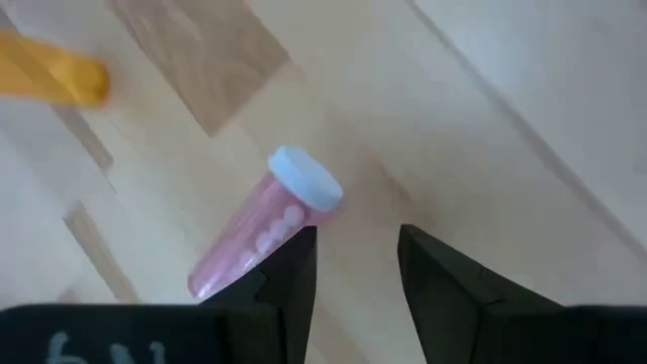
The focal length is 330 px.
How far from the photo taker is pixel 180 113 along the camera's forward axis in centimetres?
13.4

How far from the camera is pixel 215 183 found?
0.13m

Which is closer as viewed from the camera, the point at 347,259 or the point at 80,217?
the point at 347,259

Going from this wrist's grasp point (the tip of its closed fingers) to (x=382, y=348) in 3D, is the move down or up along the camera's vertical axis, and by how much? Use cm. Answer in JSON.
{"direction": "down", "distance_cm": 4.2}

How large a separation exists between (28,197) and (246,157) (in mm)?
122

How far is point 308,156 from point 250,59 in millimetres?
44

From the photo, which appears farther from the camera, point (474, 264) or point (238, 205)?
point (238, 205)

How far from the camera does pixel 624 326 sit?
3.5cm

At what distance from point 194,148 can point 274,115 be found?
37 millimetres

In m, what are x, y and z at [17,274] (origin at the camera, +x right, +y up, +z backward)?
(-0.160, -0.047, -0.167)

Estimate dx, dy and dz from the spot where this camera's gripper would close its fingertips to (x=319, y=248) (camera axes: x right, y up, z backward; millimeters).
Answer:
(-14, -6, -13)

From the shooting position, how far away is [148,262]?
0.473ft

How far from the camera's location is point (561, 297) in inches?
4.04

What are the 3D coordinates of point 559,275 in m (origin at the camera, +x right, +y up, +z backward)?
(0.073, -0.029, -0.102)

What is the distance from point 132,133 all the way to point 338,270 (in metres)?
0.10

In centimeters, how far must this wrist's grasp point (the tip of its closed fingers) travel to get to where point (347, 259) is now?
1.5

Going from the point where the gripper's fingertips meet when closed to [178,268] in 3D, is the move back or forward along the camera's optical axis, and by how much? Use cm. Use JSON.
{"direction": "forward", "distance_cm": 3.1}

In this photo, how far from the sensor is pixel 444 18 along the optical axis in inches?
4.12

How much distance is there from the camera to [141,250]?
0.14 meters

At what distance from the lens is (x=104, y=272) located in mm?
151

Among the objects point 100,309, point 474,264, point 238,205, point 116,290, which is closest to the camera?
point 100,309

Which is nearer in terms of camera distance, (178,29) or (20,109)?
(178,29)

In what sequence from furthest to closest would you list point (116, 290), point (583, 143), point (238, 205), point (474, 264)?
point (116, 290) > point (238, 205) > point (583, 143) > point (474, 264)

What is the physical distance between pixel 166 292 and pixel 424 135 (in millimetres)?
126

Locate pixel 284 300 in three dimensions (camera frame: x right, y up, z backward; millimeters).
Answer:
(-8, -22, -61)

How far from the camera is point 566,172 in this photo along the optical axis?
9.9cm

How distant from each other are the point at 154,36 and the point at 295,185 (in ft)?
0.30
